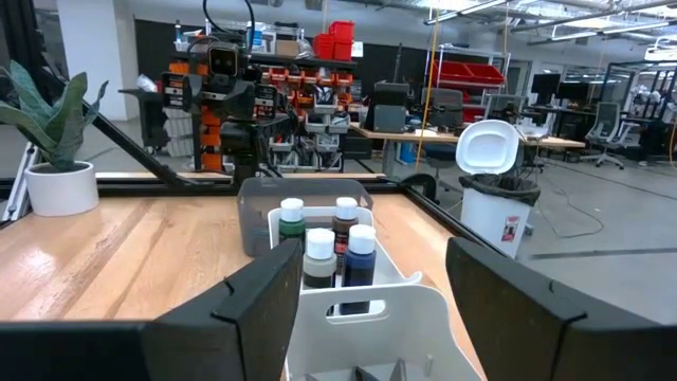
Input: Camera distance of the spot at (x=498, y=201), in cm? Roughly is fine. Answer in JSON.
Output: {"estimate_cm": 194}
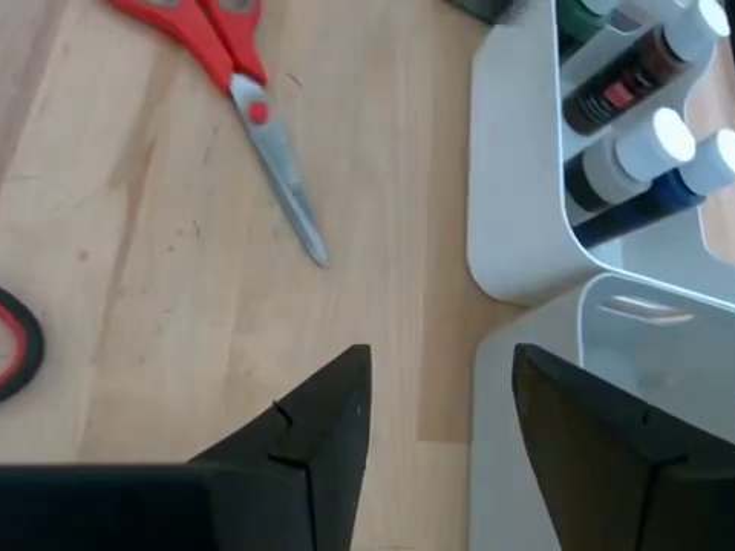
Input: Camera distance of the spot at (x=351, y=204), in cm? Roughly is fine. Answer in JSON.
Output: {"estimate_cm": 26}
